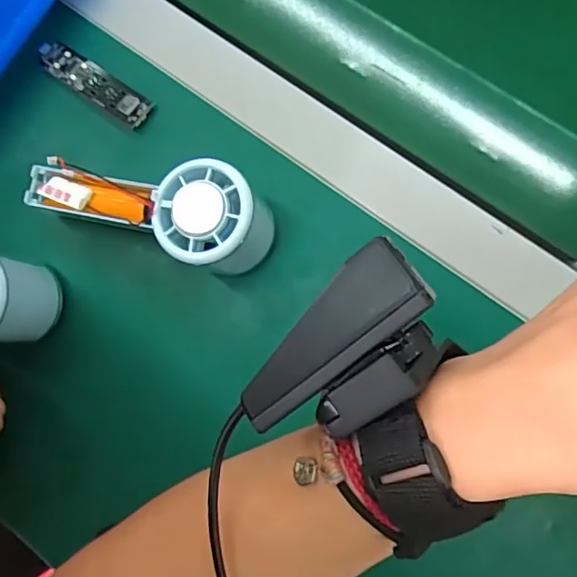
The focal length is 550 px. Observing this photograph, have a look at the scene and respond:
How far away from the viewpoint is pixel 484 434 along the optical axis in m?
0.154

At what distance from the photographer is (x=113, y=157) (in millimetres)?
377

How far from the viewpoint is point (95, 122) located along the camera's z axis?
0.378 m

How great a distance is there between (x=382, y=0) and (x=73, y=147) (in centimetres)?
81.9

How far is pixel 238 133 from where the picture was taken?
0.369m

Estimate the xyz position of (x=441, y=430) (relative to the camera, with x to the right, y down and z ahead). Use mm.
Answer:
(45, 41, 162)

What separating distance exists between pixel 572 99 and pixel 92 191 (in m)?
0.919

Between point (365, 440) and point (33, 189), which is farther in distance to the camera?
point (33, 189)

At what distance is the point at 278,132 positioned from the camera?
362 mm

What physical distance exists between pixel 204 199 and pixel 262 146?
84 mm

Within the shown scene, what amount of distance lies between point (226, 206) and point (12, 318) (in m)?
0.139

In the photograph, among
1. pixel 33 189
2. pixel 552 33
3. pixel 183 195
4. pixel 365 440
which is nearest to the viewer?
pixel 365 440

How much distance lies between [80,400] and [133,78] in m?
0.222

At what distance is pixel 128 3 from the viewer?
1.259 ft

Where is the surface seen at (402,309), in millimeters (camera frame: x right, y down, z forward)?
(34, 6, 164)

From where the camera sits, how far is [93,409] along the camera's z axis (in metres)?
0.378

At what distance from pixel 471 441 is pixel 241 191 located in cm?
18.5

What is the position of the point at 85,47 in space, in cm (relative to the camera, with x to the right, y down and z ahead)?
(-14.1, -16.8, 38.6)

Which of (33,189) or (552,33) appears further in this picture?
(552,33)

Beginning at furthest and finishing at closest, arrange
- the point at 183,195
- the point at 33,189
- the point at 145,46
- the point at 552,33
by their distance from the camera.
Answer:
the point at 552,33, the point at 145,46, the point at 33,189, the point at 183,195

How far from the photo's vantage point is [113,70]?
379 millimetres

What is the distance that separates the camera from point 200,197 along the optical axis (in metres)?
0.301

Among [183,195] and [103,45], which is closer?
[183,195]
